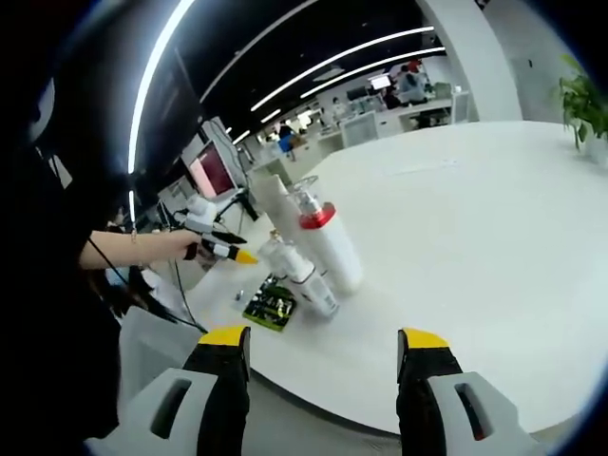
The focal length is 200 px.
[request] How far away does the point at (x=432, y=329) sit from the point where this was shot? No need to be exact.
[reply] around 0.18 m
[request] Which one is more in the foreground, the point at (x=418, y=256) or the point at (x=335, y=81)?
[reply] the point at (x=418, y=256)
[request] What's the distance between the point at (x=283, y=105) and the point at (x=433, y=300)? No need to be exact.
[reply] around 5.68 m
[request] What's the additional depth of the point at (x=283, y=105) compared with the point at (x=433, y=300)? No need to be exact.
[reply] around 4.28 m
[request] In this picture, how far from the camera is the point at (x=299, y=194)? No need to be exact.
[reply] around 0.21 m
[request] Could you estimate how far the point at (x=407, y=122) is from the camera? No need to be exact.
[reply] around 2.18 m
